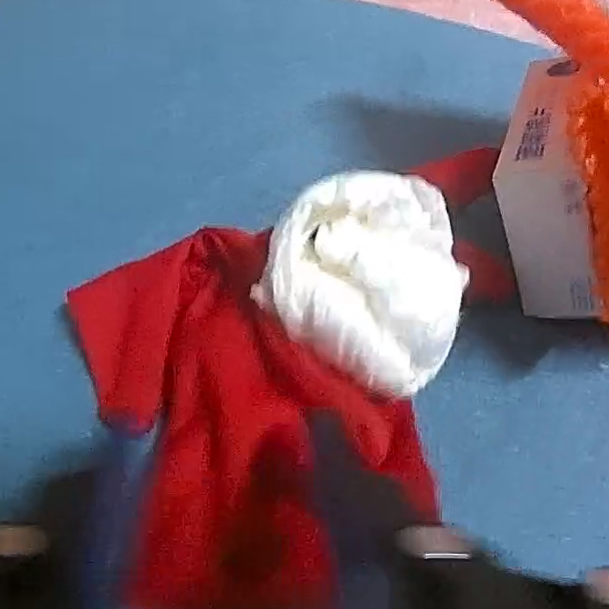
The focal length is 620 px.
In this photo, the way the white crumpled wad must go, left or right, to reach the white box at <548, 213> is right.
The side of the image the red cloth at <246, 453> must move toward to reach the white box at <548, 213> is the right.
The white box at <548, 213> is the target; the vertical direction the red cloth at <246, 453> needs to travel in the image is up.
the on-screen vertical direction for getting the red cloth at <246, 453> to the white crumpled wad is up
